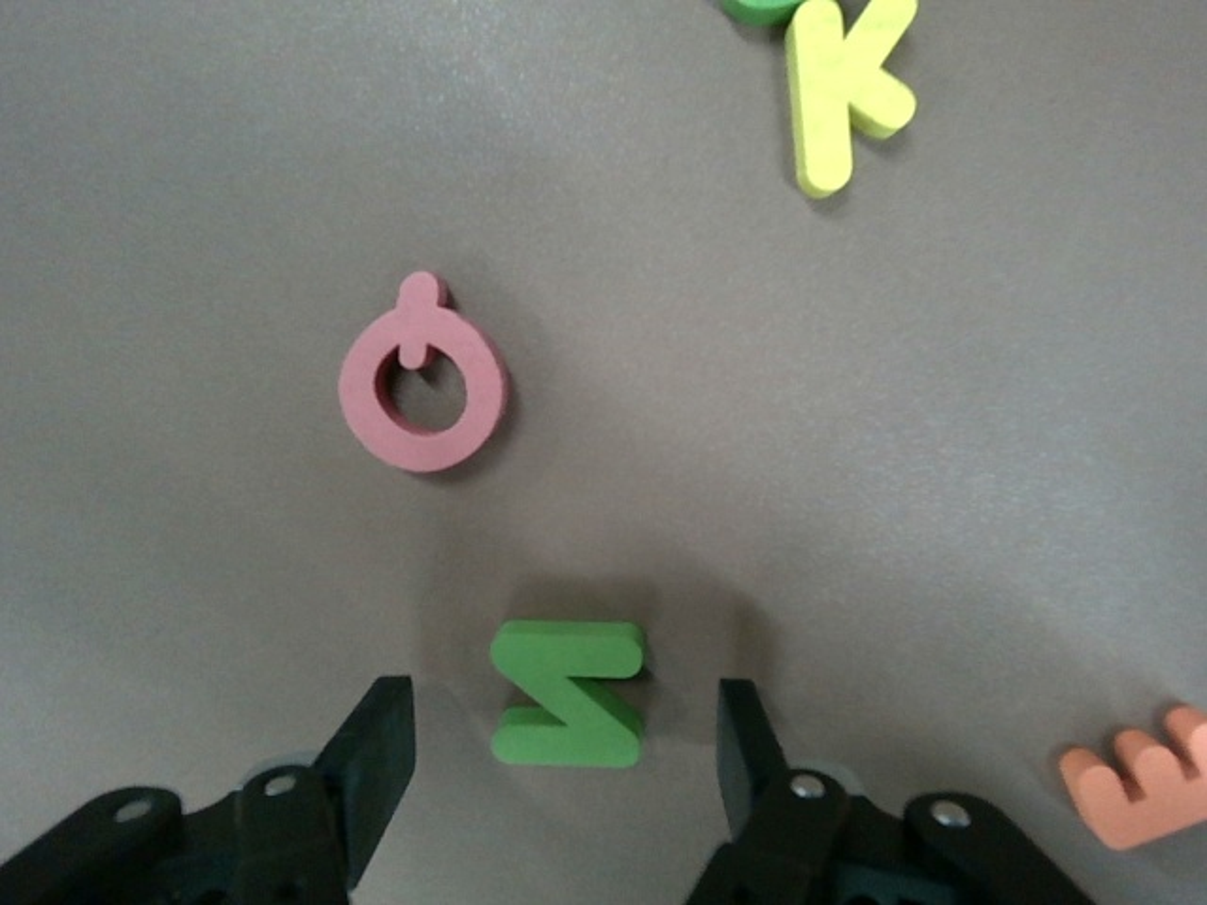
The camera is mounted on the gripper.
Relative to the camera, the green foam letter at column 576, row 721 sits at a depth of 15.3 cm.
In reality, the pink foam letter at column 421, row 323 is 3.3 cm wide.
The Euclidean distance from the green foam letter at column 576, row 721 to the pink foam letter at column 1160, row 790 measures 12.2 cm.
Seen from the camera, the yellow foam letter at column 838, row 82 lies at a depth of 13.0 cm.
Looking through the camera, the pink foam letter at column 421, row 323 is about 14.1 cm away.
